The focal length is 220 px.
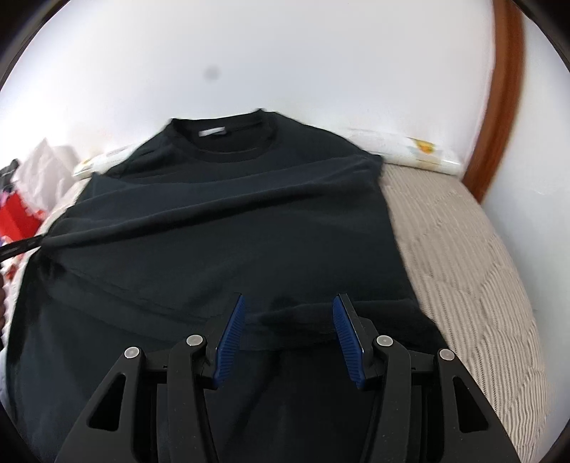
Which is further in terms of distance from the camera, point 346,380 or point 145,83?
point 145,83

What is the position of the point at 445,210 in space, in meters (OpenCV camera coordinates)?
(0.231, -0.048, 0.262)

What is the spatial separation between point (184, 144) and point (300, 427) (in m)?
0.372

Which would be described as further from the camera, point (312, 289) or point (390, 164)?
point (390, 164)

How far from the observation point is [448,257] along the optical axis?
204 mm

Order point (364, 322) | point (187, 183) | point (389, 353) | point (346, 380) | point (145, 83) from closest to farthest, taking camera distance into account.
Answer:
1. point (389, 353)
2. point (364, 322)
3. point (346, 380)
4. point (187, 183)
5. point (145, 83)

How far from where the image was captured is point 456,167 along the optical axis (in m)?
0.319

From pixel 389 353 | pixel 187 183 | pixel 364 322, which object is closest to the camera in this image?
pixel 389 353

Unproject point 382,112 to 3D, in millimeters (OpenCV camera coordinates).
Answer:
(173, -241, 327)

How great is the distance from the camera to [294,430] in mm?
95

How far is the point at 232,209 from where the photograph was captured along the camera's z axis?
0.199 meters

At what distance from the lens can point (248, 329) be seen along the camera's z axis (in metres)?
0.136

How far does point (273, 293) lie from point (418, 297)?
0.134 m

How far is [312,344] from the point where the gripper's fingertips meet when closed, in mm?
35

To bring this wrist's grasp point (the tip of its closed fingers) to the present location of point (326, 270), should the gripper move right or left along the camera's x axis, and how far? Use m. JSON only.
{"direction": "right", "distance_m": 0.026}

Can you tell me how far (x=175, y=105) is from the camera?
350mm

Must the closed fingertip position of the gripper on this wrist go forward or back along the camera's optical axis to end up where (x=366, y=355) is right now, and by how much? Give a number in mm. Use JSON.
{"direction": "back", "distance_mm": 59}

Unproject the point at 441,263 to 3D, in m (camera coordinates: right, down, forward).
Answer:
(0.168, 0.022, 0.199)

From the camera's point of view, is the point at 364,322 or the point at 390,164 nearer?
the point at 364,322

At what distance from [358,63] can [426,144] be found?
0.630ft

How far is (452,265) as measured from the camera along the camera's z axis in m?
0.197

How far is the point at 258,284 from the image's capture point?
5.87 inches

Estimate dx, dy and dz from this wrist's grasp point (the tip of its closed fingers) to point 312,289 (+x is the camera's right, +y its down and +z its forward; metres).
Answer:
(0.015, -0.006, 0.016)

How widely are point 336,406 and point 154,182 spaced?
0.339 m

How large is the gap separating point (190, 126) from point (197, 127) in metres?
0.012

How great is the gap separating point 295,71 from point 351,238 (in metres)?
0.319

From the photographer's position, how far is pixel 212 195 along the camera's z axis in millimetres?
233
